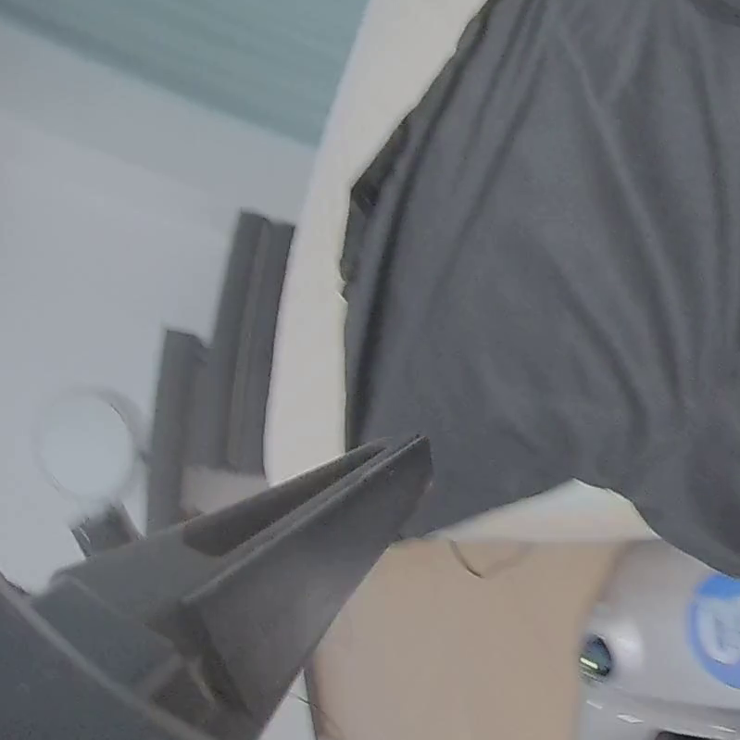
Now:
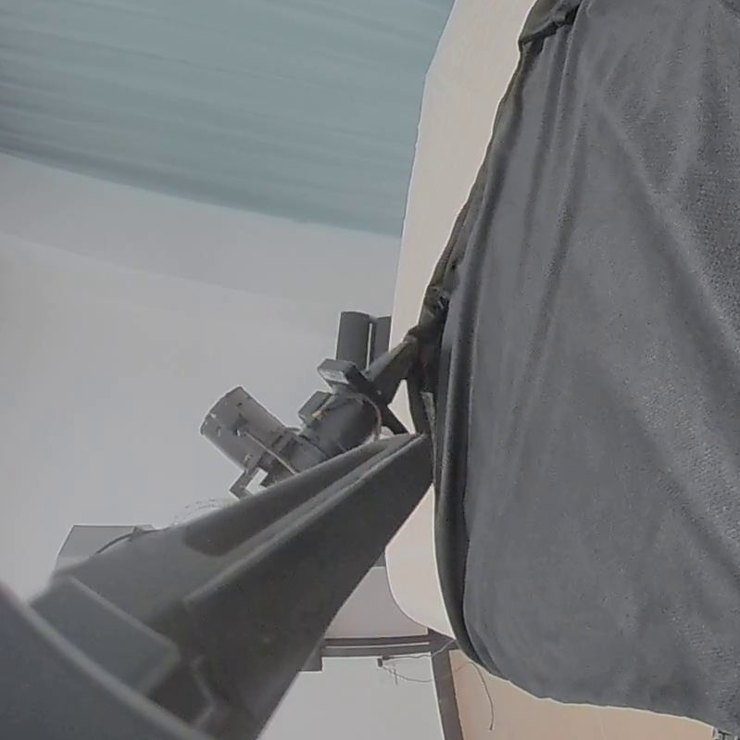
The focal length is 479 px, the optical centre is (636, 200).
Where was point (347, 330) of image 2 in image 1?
[243, 229]
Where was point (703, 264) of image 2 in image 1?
[619, 151]
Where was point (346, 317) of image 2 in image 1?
[244, 216]
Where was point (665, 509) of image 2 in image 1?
[564, 320]
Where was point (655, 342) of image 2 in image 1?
[575, 203]
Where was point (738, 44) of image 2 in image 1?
[674, 12]
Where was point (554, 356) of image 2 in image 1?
[487, 222]
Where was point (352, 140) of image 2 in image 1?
[285, 34]
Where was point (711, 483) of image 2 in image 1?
[601, 293]
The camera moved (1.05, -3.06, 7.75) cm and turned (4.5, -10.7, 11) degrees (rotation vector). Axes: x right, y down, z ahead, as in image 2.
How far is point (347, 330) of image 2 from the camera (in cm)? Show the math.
In image 1: (243, 229)
Lens distortion: too large to triangulate
Estimated depth ≈ 212.0 cm
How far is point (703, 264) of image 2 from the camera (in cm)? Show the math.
In image 1: (619, 151)
Lens distortion: small
Without the rotation = (619, 151) rotated by (-4.5, 10.7, -11) degrees = (703, 184)
Disparity in y = 184 - 264 = -80 px
Pixels from centre = 184 - 200 = -16 px
Depth = (focal length * move down - pixels from centre * move ahead) / disparity = (479 * (-3.06) - (-16) * 7.75) / (-80) = (-1465.74 - (-124)) / (-80) = -1341.74 / (-80) = 16.8 cm
